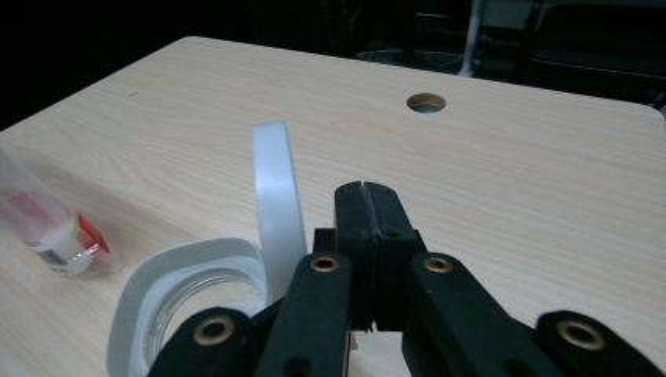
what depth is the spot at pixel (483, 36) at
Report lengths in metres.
1.725 metres
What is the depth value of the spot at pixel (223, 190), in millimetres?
363 millimetres
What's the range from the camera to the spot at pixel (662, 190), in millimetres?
305 millimetres
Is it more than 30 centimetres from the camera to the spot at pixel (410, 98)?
yes
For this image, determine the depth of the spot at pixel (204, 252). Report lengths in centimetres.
18.7 centimetres
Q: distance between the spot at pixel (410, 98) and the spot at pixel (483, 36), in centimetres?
157.6 centimetres
